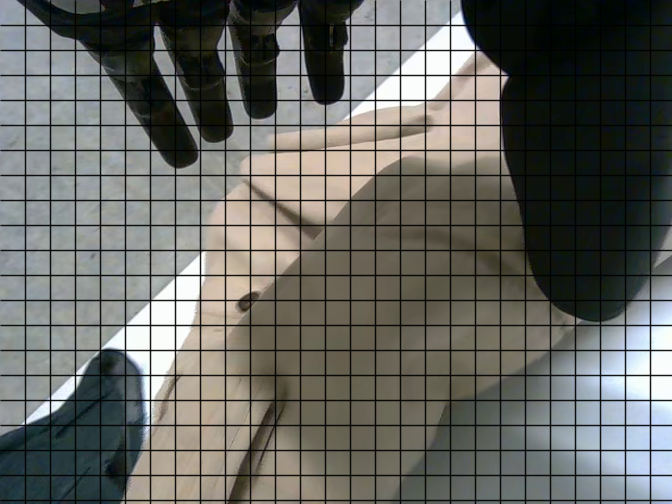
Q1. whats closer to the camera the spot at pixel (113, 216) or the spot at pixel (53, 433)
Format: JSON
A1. {"estimate": "spot at pixel (53, 433)"}

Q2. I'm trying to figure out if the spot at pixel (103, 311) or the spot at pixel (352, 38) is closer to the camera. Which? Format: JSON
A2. {"estimate": "spot at pixel (103, 311)"}

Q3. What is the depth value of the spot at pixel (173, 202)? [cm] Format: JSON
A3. {"estimate_cm": 61.3}

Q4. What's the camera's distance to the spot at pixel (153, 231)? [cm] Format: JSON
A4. {"estimate_cm": 60.3}

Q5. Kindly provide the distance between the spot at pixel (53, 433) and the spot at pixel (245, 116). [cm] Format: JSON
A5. {"estimate_cm": 49.7}

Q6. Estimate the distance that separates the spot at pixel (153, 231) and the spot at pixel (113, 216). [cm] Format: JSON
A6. {"estimate_cm": 5.6}

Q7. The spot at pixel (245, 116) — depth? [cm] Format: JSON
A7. {"estimate_cm": 65.6}

